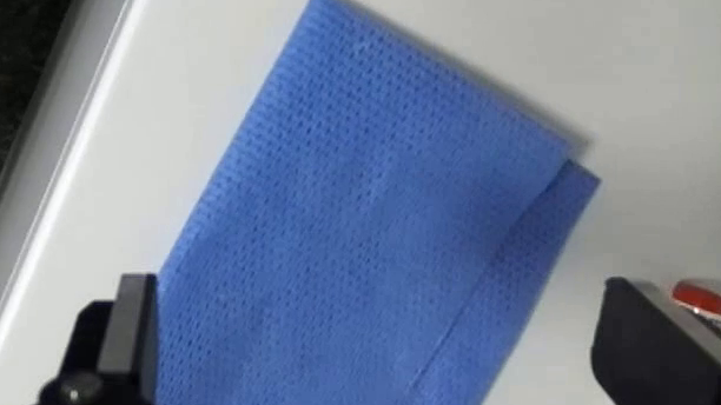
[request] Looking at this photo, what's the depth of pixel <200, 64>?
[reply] Pixel <200, 64> sits about 278 mm away.
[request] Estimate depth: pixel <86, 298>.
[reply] Pixel <86, 298> sits about 279 mm away.
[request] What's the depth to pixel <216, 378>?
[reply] About 292 mm from the camera.
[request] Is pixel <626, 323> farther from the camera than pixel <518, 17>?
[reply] no
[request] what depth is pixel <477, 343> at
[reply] About 328 mm.
